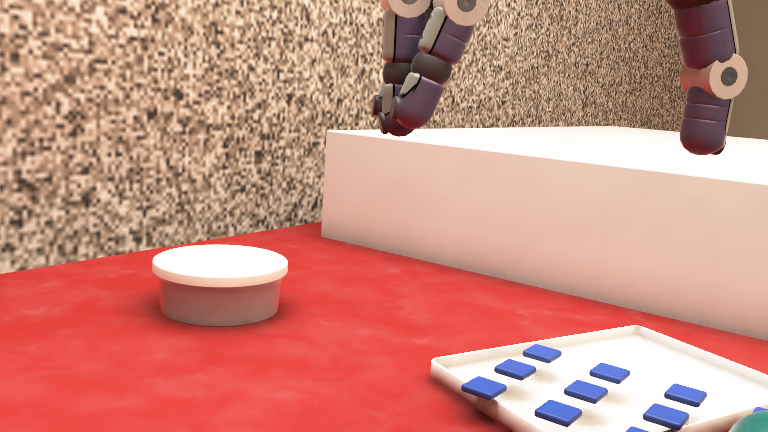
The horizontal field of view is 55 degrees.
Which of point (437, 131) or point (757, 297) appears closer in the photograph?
point (757, 297)

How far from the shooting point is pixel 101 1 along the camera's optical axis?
883 millimetres

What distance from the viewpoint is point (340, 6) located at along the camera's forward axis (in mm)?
1225

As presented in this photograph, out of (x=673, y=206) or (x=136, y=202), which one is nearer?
(x=673, y=206)

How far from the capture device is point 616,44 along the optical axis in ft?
7.431

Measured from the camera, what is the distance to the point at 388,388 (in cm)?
49.9

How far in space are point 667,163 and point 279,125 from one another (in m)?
0.604

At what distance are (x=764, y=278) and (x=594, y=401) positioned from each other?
29.6 centimetres

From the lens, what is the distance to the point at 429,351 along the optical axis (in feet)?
1.883

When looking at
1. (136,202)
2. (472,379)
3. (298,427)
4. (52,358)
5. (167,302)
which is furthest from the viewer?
(136,202)

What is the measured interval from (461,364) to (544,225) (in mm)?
283

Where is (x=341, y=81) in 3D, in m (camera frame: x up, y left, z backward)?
(0.231, 0.073, -1.258)

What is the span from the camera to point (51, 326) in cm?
57.3

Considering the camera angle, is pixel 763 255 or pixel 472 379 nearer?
pixel 472 379

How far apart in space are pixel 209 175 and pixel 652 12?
1.947 m

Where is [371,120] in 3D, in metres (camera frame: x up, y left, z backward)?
(0.175, 0.023, -1.342)

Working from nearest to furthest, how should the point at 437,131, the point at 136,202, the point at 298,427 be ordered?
the point at 298,427, the point at 136,202, the point at 437,131

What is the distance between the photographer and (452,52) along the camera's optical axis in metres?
0.245

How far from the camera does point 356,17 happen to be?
4.143 feet

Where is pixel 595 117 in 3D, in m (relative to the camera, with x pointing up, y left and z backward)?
(0.299, -0.642, -2.222)

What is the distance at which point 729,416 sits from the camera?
461 mm

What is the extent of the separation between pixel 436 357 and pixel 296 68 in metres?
0.746

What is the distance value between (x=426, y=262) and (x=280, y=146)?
40.5 centimetres
